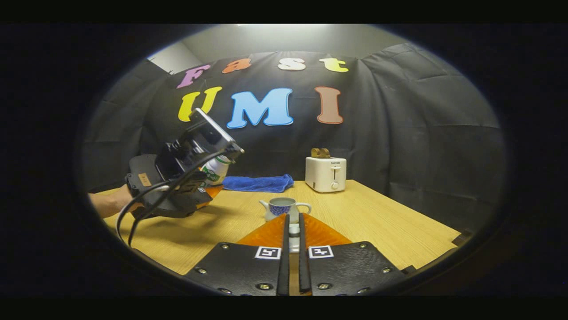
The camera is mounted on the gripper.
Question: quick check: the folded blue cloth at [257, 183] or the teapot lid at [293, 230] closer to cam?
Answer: The nearer one is the teapot lid.

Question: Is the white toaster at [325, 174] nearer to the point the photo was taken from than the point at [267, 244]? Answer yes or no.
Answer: No

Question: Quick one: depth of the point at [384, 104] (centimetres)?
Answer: Estimated at 55.9cm.

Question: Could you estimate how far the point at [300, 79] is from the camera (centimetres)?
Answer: Close to 69.9cm.

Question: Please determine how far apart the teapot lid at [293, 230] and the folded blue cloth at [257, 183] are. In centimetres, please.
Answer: That's roughly 49.3cm.

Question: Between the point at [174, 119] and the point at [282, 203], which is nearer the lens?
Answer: The point at [282, 203], by the look of it.

